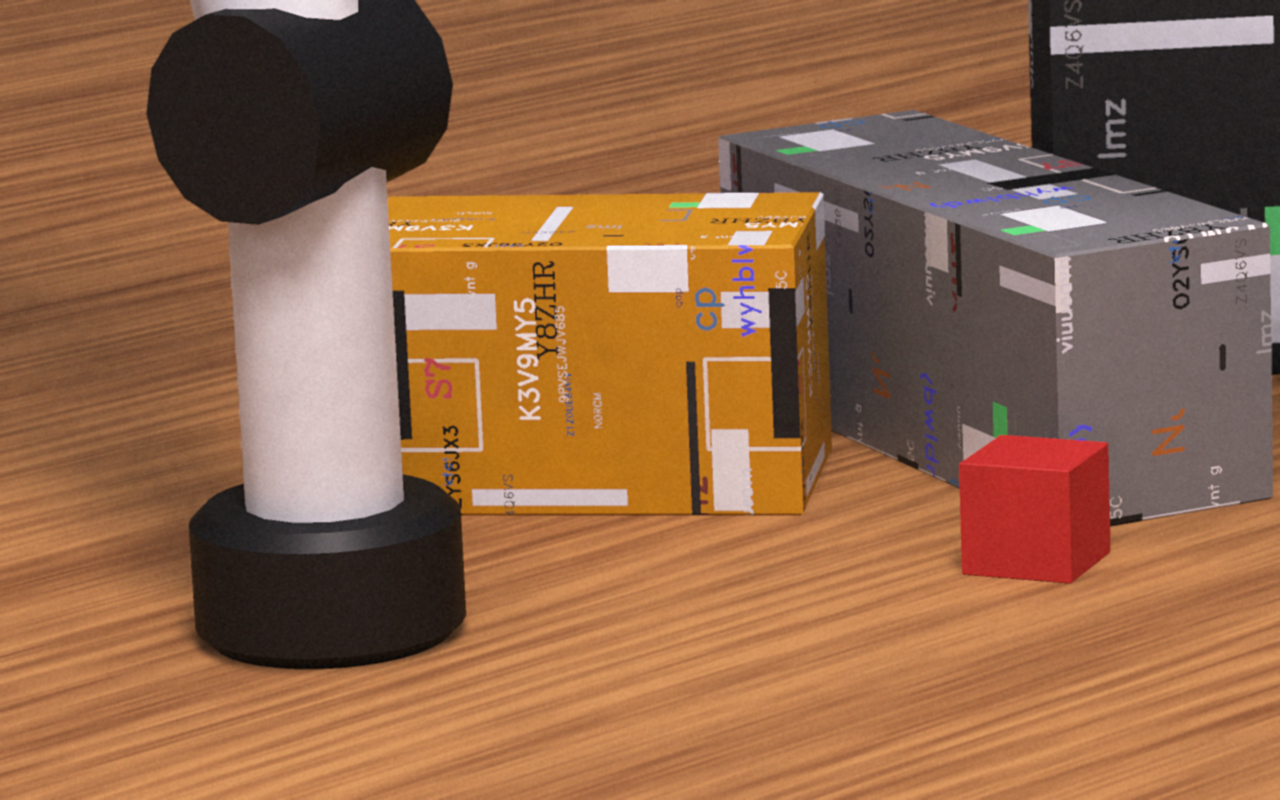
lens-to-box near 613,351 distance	1.41 m.
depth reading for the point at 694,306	1.40 m.
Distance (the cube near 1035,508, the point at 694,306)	0.12 m.
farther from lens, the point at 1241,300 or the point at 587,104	The point at 587,104.
